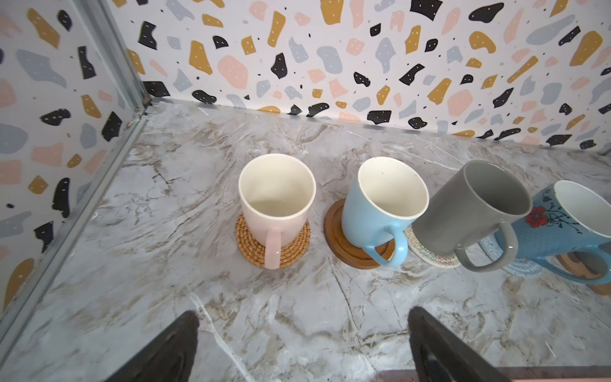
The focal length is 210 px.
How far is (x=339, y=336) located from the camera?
0.26 m

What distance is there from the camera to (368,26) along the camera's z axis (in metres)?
0.38

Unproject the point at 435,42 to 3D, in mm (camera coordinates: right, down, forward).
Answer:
(248, -276, 397)

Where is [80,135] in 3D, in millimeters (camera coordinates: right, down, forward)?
(-357, -101, 346)

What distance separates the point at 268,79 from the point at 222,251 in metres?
0.34

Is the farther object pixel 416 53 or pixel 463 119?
pixel 463 119

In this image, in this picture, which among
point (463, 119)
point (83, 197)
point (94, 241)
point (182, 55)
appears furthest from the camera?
point (463, 119)

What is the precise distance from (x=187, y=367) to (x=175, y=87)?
1.684ft

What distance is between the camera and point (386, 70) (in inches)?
17.09

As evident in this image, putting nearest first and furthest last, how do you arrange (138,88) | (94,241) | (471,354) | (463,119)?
(471,354) → (94,241) → (138,88) → (463,119)

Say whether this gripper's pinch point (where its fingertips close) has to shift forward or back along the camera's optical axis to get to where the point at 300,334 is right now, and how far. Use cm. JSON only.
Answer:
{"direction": "forward", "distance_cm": 15.8}

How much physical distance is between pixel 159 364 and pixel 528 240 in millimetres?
445

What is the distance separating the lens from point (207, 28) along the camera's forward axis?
0.37 metres

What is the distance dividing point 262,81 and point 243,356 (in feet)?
1.46

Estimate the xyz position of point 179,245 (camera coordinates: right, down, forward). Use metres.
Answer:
(-0.163, 0.055, 0.286)

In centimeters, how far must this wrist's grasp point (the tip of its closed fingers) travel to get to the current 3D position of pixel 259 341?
18.3

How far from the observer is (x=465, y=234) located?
0.28m

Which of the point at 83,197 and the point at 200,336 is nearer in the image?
the point at 200,336

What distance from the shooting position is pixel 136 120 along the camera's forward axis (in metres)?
0.43

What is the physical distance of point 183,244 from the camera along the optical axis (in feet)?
0.94

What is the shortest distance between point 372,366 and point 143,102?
58.7cm

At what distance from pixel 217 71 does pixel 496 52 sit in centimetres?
54.2

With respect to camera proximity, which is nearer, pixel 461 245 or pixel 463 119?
pixel 461 245

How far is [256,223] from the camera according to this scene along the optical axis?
0.22 metres

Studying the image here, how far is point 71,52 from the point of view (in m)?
0.32

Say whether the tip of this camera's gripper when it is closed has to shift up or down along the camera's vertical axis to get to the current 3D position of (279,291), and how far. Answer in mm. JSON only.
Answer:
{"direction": "down", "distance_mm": 56}

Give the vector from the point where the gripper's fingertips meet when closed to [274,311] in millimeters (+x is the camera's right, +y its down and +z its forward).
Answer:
(-32, 74, 167)
